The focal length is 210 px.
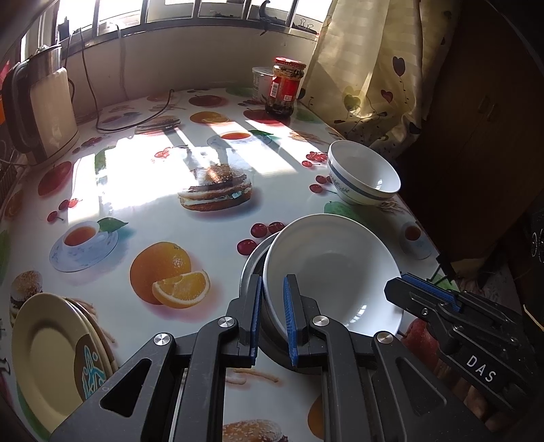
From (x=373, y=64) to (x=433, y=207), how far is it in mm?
725

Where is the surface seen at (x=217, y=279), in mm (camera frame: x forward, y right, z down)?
(187, -49, 49)

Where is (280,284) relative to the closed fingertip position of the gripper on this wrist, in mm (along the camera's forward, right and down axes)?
(7, 7, 4)

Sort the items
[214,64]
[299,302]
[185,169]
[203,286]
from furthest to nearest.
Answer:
[214,64] > [185,169] > [203,286] > [299,302]

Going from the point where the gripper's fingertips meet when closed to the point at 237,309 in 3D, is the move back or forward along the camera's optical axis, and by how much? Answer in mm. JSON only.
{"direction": "back", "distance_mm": 40}

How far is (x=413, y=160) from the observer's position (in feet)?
2.581

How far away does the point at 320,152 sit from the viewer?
14.04 inches

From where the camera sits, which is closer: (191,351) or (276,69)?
(191,351)

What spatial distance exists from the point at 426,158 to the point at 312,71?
2.203 feet

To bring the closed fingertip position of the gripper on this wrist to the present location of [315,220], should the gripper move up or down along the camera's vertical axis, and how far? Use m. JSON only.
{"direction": "up", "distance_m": 0.040}

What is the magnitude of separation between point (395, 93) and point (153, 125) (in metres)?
0.696

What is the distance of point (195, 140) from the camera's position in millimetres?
309

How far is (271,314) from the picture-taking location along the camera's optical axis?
0.110m

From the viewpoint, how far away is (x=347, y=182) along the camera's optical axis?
233 millimetres

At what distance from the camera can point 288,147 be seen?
345mm

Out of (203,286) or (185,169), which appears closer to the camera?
(203,286)

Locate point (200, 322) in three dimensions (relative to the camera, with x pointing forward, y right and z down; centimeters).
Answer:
(16.0, -6.0, 8.1)

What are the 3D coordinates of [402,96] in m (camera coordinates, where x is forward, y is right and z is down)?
(0.459, 0.416, -0.416)

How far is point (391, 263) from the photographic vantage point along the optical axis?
14.9cm

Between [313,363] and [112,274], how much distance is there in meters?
0.199

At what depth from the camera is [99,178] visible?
0.224 meters

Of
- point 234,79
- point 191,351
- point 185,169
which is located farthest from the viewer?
point 234,79

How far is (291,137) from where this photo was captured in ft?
1.214

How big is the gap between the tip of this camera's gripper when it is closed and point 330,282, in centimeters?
5.6

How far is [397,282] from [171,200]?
0.243 m

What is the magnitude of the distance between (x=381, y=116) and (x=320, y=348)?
0.693m
